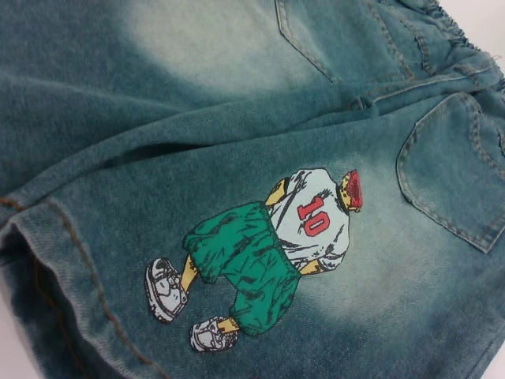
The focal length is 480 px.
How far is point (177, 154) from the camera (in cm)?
22.1
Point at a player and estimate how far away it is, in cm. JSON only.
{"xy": [264, 260], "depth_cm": 24.3}
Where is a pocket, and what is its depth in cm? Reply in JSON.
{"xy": [454, 178], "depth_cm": 38.4}
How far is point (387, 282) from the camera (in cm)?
28.5
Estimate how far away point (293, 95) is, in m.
0.304
